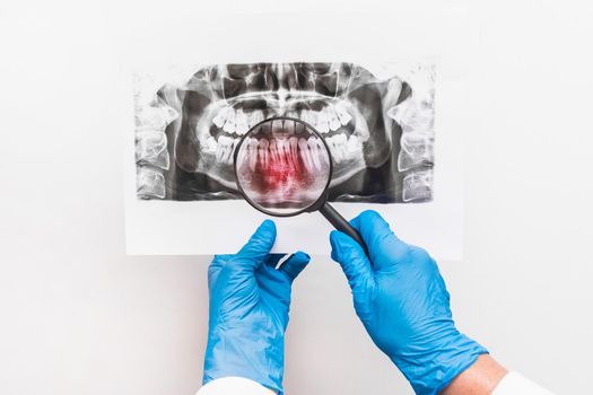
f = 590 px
Measured from the camera, the dental x-ray film @ (322, 101) is 50.6 cm away.
The distance between the camera and the black magnifier rim comes out to 50.5 cm.
The camera sees the magnifying glass at a depth of 50.6 cm.
In this image, the depth of the surface at (523, 2) is roughly 53.4 cm.
The depth of the surface at (538, 89) is 54.0 cm.
The distance separating the black magnifier rim @ (269, 211) and the magnifying glass @ (287, 170) is roughly 3.8 cm.
The surface at (147, 75) sits 50.7 cm from the camera.
